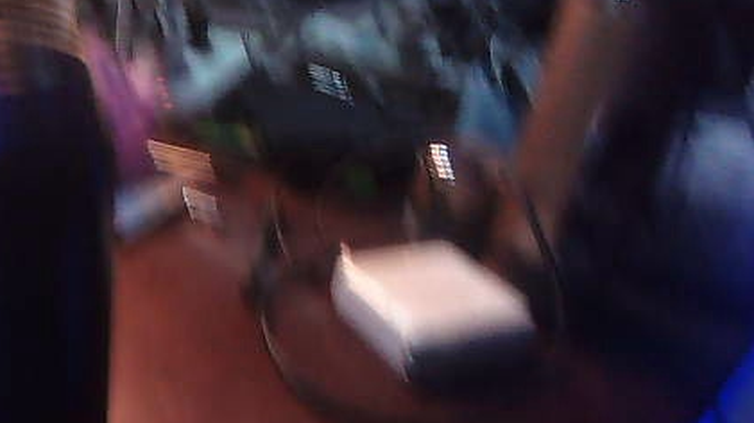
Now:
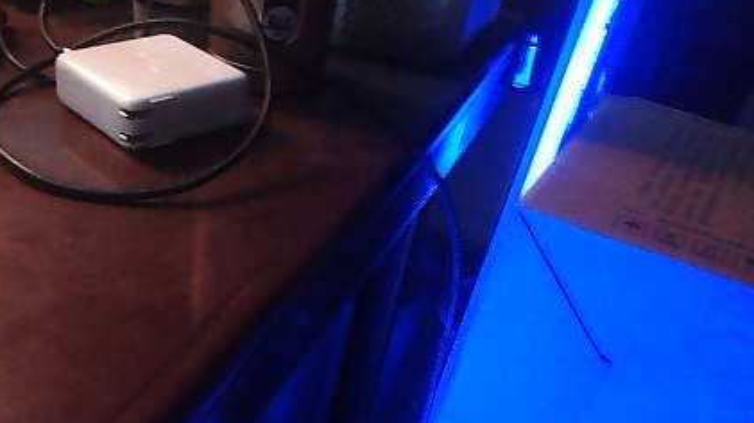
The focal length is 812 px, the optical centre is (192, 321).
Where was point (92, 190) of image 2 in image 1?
[370, 422]
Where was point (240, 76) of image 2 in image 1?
[525, 318]
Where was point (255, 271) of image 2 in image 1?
out of view
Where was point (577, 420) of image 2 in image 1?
out of view
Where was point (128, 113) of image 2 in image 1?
[410, 342]
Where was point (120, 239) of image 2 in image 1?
out of view
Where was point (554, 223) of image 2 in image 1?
out of view
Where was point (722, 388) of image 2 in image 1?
out of view
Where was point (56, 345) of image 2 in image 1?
out of view
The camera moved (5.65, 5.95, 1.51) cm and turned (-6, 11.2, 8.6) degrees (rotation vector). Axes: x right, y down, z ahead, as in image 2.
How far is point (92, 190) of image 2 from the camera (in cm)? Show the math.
In image 1: (370, 422)
Lens distortion: small
Without the rotation = (370, 422) rotated by (6, -11.2, -8.6) degrees = (215, 320)
Disparity in y = 320 - 190 = 130 px
Pixels from centre = 320 - 321 = -1 px
Depth = (focal length * move down - pixels from centre * move ahead) / disparity = (812 * 5.95 - (-1) * 1.51) / 130 = (4831.4 - (-1.51)) / 130 = 4832.91 / 130 = 37.2 cm
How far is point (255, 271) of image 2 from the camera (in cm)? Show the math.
In image 1: out of view, so can't triangulate
Estimated depth ~ 33.5 cm
